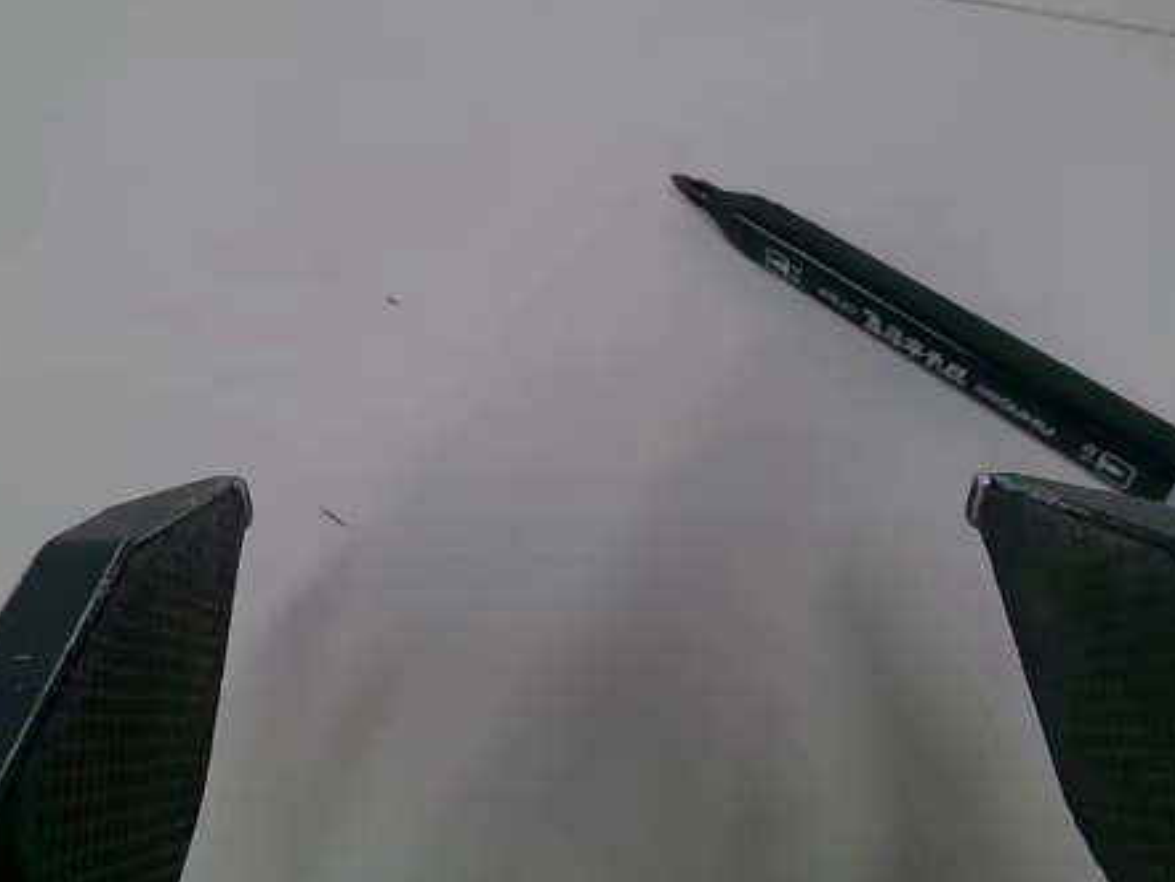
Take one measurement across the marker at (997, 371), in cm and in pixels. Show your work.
Actual size ≈ 1.1 cm
Opposite edges: (981, 401), (1016, 339)
Size in pixels = √((1016 − 981)² + (401 − 339)²) = 71 px
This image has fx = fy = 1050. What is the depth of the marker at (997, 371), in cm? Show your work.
Distance from the camera = focal length × actual size / size in pixels = 1050 × 1.1 / 71 = 16.3 cm
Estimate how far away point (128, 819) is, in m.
0.071
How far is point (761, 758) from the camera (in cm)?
13.7
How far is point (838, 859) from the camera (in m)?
0.127
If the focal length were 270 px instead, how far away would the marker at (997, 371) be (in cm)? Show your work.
Distance from the camera = focal length × actual size / size in pixels = 270 × 1.1 / 71 = 4.2 cm
